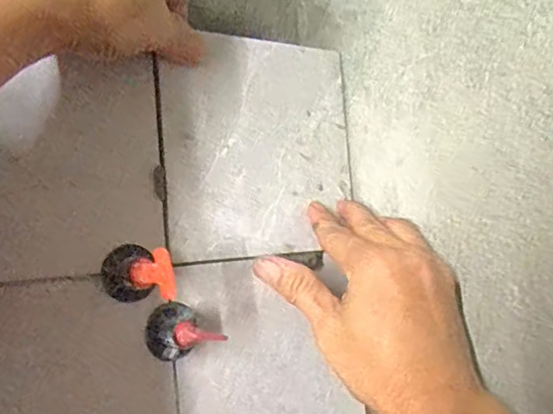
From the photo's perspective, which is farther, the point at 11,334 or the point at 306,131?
the point at 306,131

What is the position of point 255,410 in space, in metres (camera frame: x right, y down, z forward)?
(-0.014, 0.131, 0.358)

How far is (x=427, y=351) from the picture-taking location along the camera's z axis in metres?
0.288

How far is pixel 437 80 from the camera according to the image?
14.44 inches

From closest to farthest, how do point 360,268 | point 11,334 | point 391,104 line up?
1. point 11,334
2. point 360,268
3. point 391,104

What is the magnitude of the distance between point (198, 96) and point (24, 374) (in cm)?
19.2

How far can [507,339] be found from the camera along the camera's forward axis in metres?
0.334

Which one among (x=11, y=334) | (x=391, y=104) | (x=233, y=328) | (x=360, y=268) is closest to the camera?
(x=11, y=334)

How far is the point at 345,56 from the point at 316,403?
10.01 inches

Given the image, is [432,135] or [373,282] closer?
[373,282]

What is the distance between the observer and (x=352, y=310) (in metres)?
0.306

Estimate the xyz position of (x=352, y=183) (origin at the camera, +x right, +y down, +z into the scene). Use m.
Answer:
(0.057, -0.017, 0.420)

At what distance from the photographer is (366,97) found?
41.3 cm

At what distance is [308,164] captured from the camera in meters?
0.401

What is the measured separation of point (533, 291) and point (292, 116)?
0.189 meters

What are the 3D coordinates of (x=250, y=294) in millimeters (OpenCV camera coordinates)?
(-17, 58, 364)

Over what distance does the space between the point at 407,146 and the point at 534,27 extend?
0.105 m

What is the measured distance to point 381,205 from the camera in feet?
1.318

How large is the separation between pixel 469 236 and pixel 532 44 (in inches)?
4.58

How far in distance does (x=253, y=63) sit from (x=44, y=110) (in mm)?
149

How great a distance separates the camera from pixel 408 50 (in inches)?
15.11

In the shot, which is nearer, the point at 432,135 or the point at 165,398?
the point at 165,398

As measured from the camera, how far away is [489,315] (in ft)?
1.125
